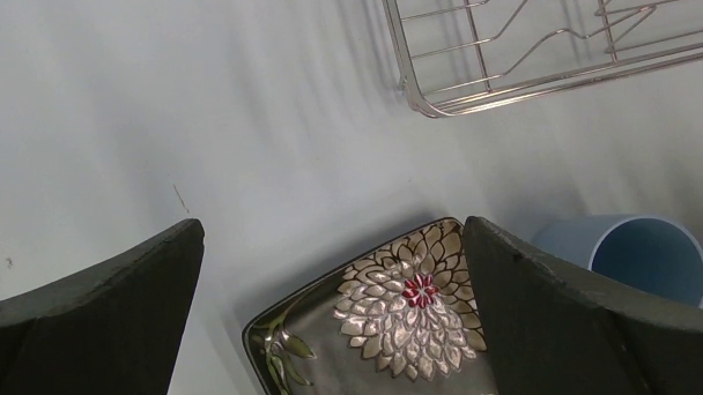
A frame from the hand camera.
If this photo were cropped to just its right half, would most of the light-blue cup located at x=634, y=252 survive the crop? yes
Sharing only one half of the picture, right or left, which half would mostly leave out the light-blue cup located at x=634, y=252? left
